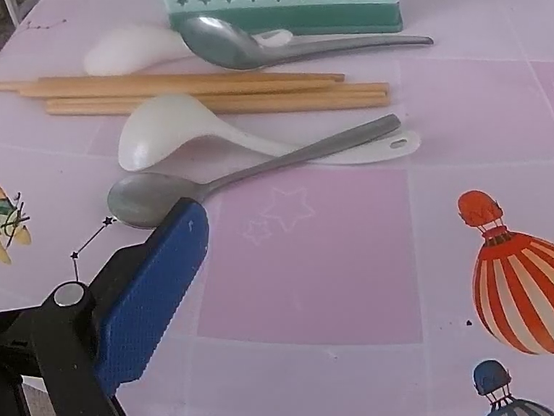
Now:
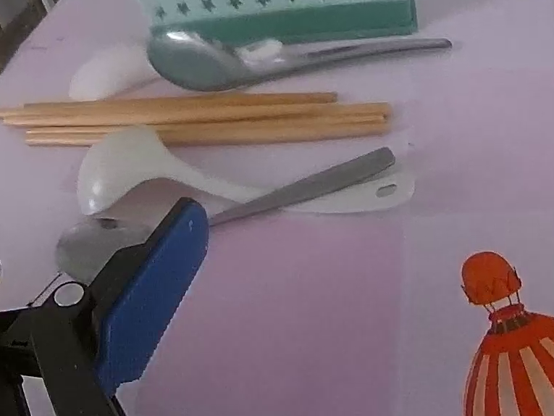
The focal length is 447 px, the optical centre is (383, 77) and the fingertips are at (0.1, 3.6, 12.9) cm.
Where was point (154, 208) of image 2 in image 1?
[197, 164]
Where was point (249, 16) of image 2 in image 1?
[264, 8]
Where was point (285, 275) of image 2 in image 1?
[321, 209]
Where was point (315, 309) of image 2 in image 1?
[348, 234]
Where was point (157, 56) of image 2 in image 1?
[190, 36]
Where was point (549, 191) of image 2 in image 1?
[518, 149]
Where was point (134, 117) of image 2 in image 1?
[163, 88]
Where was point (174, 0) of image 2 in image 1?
out of view
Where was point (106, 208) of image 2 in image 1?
[154, 164]
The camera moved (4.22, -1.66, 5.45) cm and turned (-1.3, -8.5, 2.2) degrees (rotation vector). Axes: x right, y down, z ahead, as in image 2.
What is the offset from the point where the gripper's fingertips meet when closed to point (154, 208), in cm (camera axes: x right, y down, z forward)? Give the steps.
Match in image 1: (197, 164)
Lens distortion: too large to triangulate
Depth by eye ≈ 18.6 cm
Right of the camera ≈ -10.9 cm
Down from the camera ≈ 6.2 cm
Offset = (right, down, depth) - fingertips = (-10.9, 6.2, 18.6) - (0.1, 3.6, 12.9) = (-11.0, 2.6, 5.7) cm
Is that point where the fingertips would close? no
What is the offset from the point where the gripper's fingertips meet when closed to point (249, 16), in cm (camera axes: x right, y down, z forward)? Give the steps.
Match in image 1: (264, 8)
Lens distortion: small
Without the rotation = (264, 8) rotated by (1.3, 8.5, -2.2) degrees = (330, 3)
Shift in x = 330 - 249 = 81 px
Pixels from centre = 330 - 383 = -53 px
Depth = (focal length × move right - pixels from centre × move ahead) / shift = (447 × 4.22 - (-53) × 5.45) / 81 = (1886.34 - (-288.85)) / 81 = 2175.19 / 81 = 26.9 cm
Right of the camera ≈ -8.4 cm
Down from the camera ≈ -3.8 cm
Offset = (right, down, depth) - fingertips = (-8.4, -3.8, 26.9) - (0.1, 3.6, 12.9) = (-8.5, -7.4, 14.0) cm
Is that point where the fingertips would close? no
